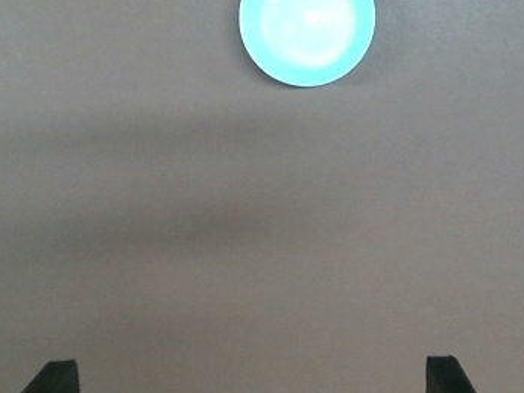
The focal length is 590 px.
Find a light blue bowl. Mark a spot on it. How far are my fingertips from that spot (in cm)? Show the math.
Where the fingertips would meet: at (253, 367), depth: about 16.4 cm
Light blue bowl: at (307, 14), depth: about 55.1 cm
Forward = object depth - fingertip depth = 55.1 - 16.4 = 38.7 cm
Right of the fingertips: about 2.5 cm
Down from the fingertips: about -19.1 cm
Total distance = sqrt(forward^2 + right^2 + down^2) = sqrt(38.7^2 + 2.5^2 + (-19.1)^2) = 43.2 cm
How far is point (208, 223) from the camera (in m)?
0.59
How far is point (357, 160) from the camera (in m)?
0.58
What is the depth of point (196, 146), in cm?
58.1
